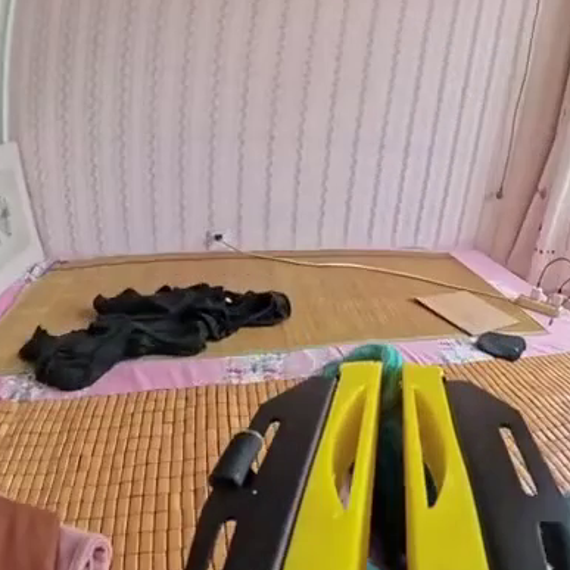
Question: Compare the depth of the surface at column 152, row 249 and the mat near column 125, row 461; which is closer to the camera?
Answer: The mat near column 125, row 461

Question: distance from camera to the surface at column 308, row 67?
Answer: 1.7m

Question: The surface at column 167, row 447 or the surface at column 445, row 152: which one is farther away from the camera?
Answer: The surface at column 445, row 152

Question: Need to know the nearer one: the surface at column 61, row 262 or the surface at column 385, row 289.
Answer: The surface at column 385, row 289

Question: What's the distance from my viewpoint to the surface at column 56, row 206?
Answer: 1.8m

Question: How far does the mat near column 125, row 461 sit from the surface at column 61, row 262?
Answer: 1.4m

